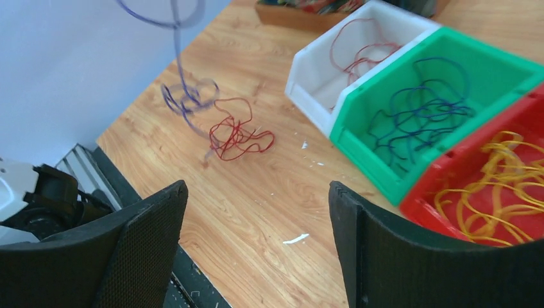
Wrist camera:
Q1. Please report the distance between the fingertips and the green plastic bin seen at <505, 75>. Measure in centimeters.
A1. approximately 29.4 centimeters

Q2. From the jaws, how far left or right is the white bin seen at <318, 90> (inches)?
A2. 3.3 inches right

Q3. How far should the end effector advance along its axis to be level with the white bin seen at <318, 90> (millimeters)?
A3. approximately 286 millimeters

